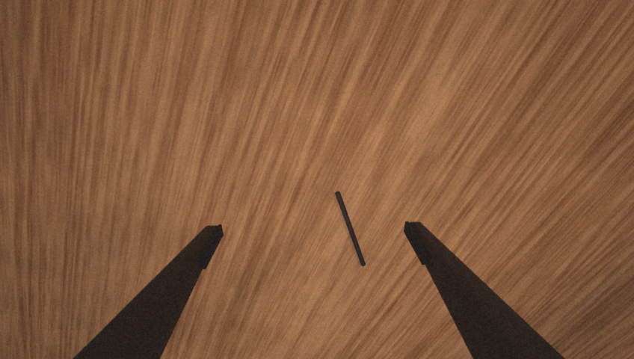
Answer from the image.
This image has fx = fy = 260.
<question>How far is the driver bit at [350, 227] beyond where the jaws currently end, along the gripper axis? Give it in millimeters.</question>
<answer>84 mm</answer>
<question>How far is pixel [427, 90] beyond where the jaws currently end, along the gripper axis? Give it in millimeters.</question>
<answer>88 mm</answer>
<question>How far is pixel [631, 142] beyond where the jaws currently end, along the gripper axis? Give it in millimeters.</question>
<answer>84 mm</answer>
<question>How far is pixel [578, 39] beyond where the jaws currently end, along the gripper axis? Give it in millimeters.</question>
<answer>87 mm</answer>
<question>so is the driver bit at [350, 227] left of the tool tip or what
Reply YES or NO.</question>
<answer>NO</answer>
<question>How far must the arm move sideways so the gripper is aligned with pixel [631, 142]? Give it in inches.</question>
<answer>right: 9.4 in</answer>
